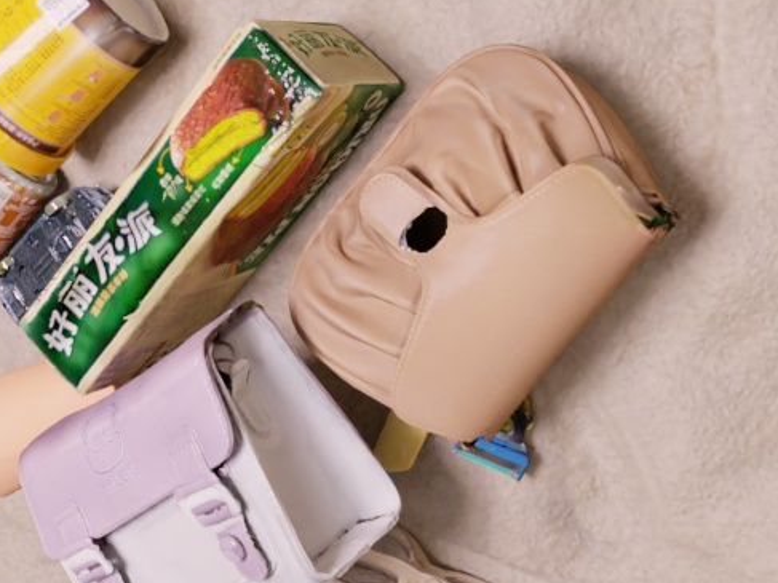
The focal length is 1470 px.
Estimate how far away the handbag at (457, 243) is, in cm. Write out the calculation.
Edge pixels: (600, 96), (354, 389)
Real size ≈ 20.2 cm
Size in pixels = √((600 − 354)² + (389 − 96)²) = 383 px
Distance from the camera = focal length × real size / size in pixels = 1470 × 20.2 / 383 = 77.5 cm
